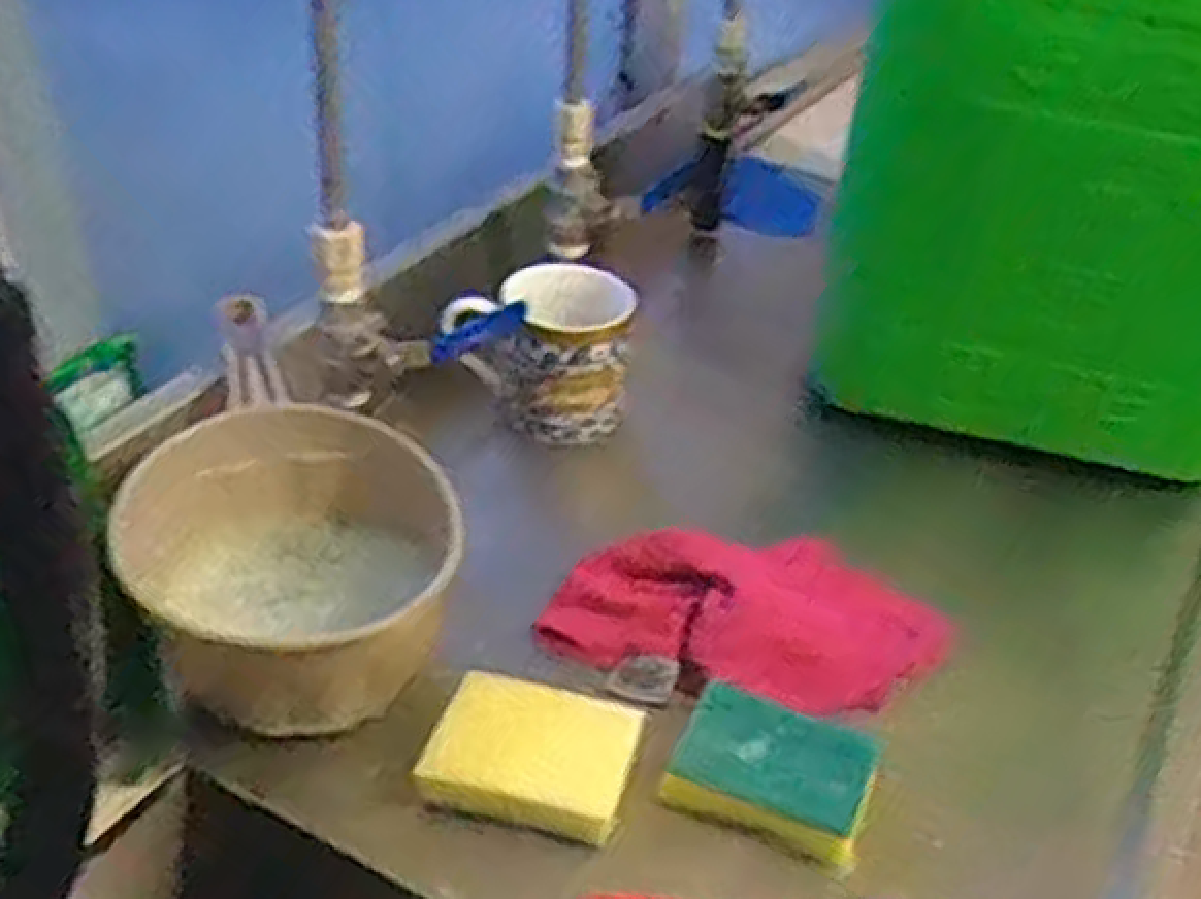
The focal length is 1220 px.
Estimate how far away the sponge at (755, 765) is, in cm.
65.3
